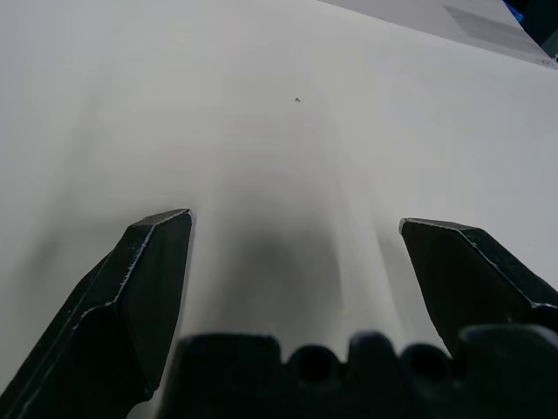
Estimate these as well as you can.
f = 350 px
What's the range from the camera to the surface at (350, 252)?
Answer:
Measured from the camera, the surface at (350, 252) is 122 millimetres away.
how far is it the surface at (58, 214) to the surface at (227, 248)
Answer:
The straight-line distance between the surface at (58, 214) and the surface at (227, 248) is 51 millimetres.
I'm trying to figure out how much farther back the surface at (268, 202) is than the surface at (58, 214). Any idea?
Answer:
Seen from the camera, the surface at (268, 202) lies further off than the surface at (58, 214) by about 23 millimetres.
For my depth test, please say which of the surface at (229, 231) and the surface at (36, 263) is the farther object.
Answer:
Comparing the surface at (36, 263) and the surface at (229, 231), the more distant object is the surface at (229, 231).
